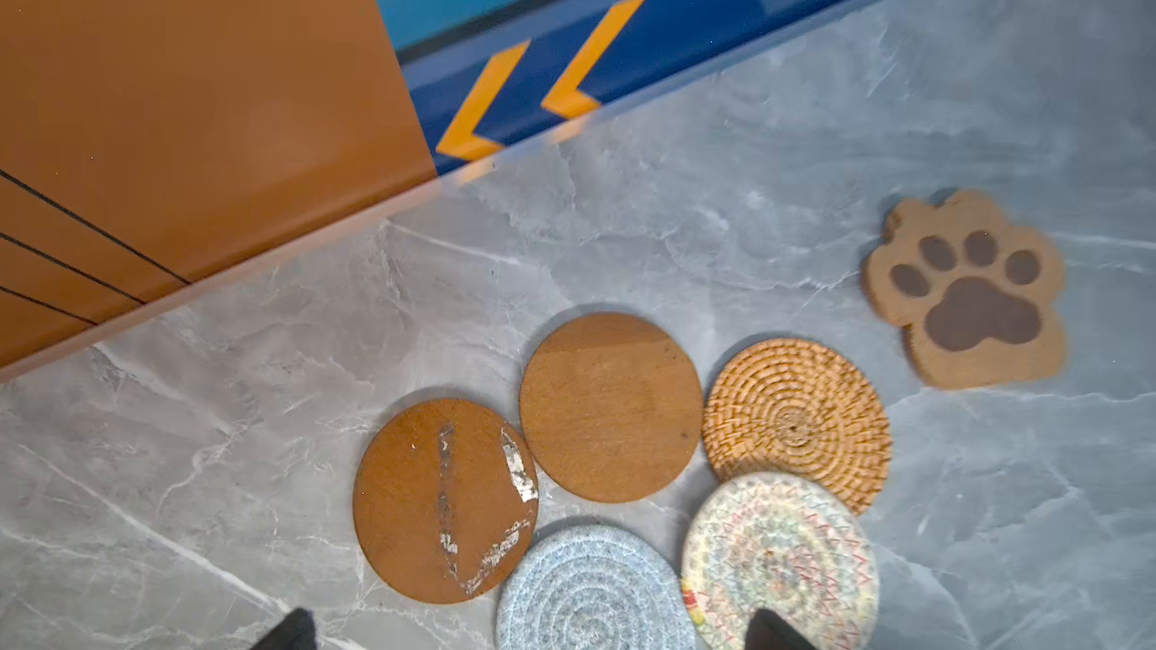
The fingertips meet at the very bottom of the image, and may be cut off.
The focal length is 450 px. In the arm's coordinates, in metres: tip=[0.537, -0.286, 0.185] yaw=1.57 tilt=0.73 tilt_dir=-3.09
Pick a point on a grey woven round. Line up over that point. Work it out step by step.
Grey woven round: pixel (594, 629)
Where the gripper would land: (542, 558)
Gap right in the image ≈ 0.029 m
Gap up in the image ≈ -0.036 m
Image right, in the arm's axes = (cos(yaw), sin(yaw)) = (cos(1.57), sin(1.57)) = (0.001, 1.000)
Image up, in the arm's axes = (-sin(yaw), cos(yaw)) = (-1.000, 0.001)
Move = gap right * image right + gap up * image up = 0.029 * (0.001, 1.000) + (-0.036) * (-1.000, 0.001) = (0.036, 0.029) m
New position = tip + move = (0.537, -0.286) + (0.036, 0.029) = (0.573, -0.257) m
Distance to move = sqrt(0.036^2 + 0.029^2) = 0.046 m
Already lined up (within 0.02 m)? 0.046 >= 0.02, so no
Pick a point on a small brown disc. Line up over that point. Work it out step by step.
Small brown disc: pixel (797, 417)
Where the gripper would land: (542, 558)
Gap right in the image ≈ 0.154 m
Gap up in the image ≈ 0.075 m
Image right, in the arm's axes = (cos(yaw), sin(yaw)) = (cos(1.57), sin(1.57)) = (0.001, 1.000)
Image up, in the arm's axes = (-sin(yaw), cos(yaw)) = (-1.000, 0.001)
Move = gap right * image right + gap up * image up = 0.154 * (0.001, 1.000) + 0.075 * (-1.000, 0.001) = (-0.075, 0.154) m
New position = tip + move = (0.537, -0.286) + (-0.075, 0.154) = (0.462, -0.132) m
Distance to move = sqrt((-0.075)^2 + 0.154^2) = 0.171 m
Already lined up (within 0.02 m)? 0.171 >= 0.02, so no
